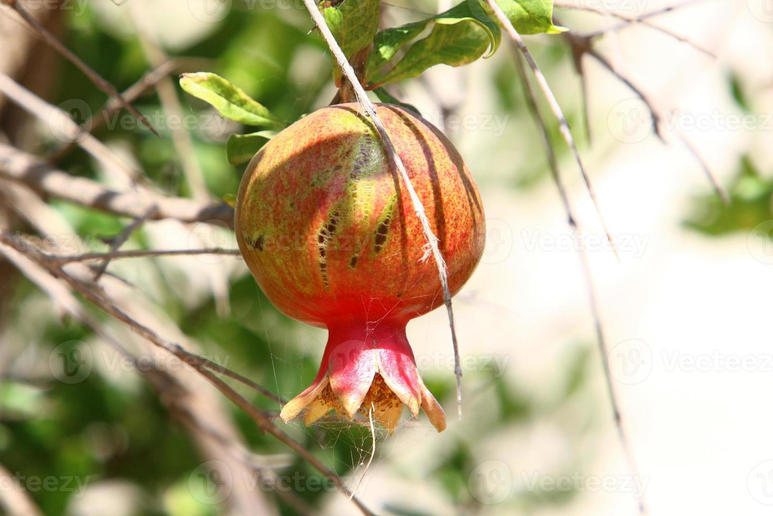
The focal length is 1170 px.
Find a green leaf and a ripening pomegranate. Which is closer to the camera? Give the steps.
Green leaf: pixel (229, 100), depth ~ 40.5 cm
Ripening pomegranate: pixel (358, 250), depth ~ 36.4 cm
Comparison: 36.4 < 40.5
Closer: ripening pomegranate
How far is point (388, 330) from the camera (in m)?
0.383
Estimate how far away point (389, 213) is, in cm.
36.2
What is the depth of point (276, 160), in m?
0.371
